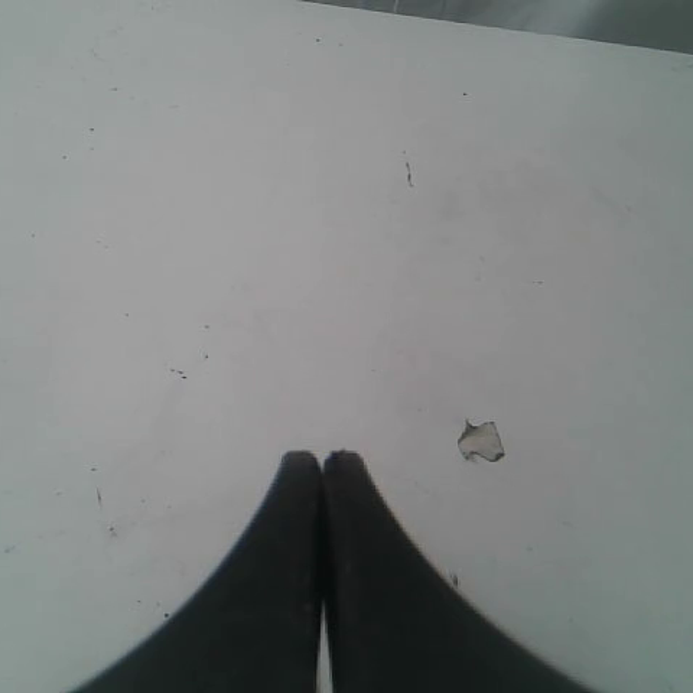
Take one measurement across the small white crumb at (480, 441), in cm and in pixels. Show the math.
Physical span ≈ 1.9 cm
Edges: (458, 441), (501, 441)
Apparent span = 501 - 458 = 43 px
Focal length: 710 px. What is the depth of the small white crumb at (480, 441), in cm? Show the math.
Distance from the camera = focal length · physical span / apparent span = 710 · 1.9 / 43 = 31.4 cm
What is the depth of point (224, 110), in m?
0.463
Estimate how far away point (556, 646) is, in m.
0.248
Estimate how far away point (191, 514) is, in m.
0.265
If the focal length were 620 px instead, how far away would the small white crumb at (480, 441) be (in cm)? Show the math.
Distance from the camera = focal length · physical span / apparent span = 620 · 1.9 / 43 = 27.4 cm
